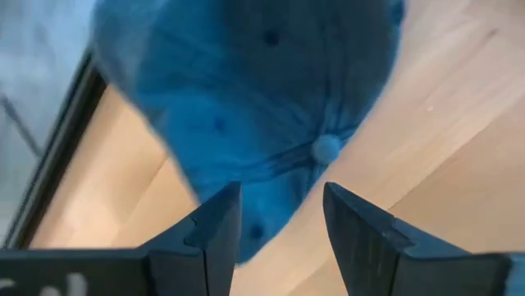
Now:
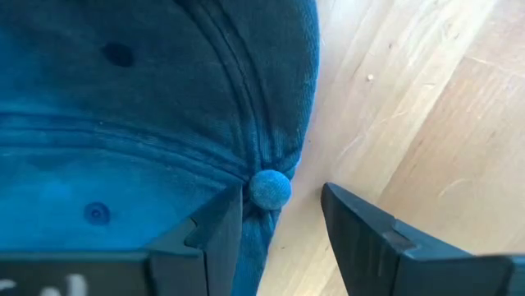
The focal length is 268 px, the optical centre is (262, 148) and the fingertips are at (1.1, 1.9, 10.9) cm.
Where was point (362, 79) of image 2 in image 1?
[423, 110]
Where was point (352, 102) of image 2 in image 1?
[411, 122]
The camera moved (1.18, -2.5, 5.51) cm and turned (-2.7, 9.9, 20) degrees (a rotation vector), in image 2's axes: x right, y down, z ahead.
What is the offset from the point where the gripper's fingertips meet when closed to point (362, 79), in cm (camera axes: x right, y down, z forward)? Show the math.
Match in image 1: (423, 110)
Lens distortion: small
Without the rotation = (423, 110) rotated by (2.7, -9.9, -20) degrees = (345, 59)
Disparity in y = 59 − 79 = -20 px
Pixels from centre = 59 − 148 = -89 px
Depth = (focal length × move down − pixels from centre × move ahead) ÷ disparity = (268 × (-2.5) − (-89) × 5.51) ÷ (-20) = (-670 − (-490.39)) ÷ (-20) = -179.61 ÷ (-20) = 9.0 cm
Right of the camera = (x − centre x) × depth ÷ focal length = (362 − 262) × 9.0 ÷ 268 = 3.4 cm
Down from the camera = (y − centre y) × depth ÷ focal length = (79 − 148) × 9.0 ÷ 268 = -2.3 cm
From the fingertips = (right, down, depth) − fingertips = (3.4, -2.3, 9.0) − (1.1, 1.9, 10.9) = (2.3, -4.2, -1.9) cm
Would closing now pinch that exact spot? no
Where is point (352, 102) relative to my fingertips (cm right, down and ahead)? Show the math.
Match in image 1: (411, 122)
Lens distortion: small
Without the rotation = (411, 122) rotated by (2.7, -9.9, -20) degrees = (339, 73)
Disparity in y = 73 − 102 = -29 px
Pixels from centre = 73 − 148 = -75 px
Depth = (focal length × move down − pixels from centre × move ahead) ÷ disparity = (268 × (-2.5) − (-75) × 5.51) ÷ (-29) = (-670 − (-413.25)) ÷ (-29) = -256.75 ÷ (-29) = 8.9 cm
Right of the camera = (x − centre x) × depth ÷ focal length = (352 − 262) × 8.9 ÷ 268 = 3.0 cm
Down from the camera = (y − centre y) × depth ÷ focal length = (102 − 148) × 8.9 ÷ 268 = -1.5 cm
From the fingertips = (right, down, depth) − fingertips = (3.0, -1.5, 8.9) − (1.1, 1.9, 10.9) = (1.9, -3.4, -2.0) cm
Would closing now pinch that exact spot? no
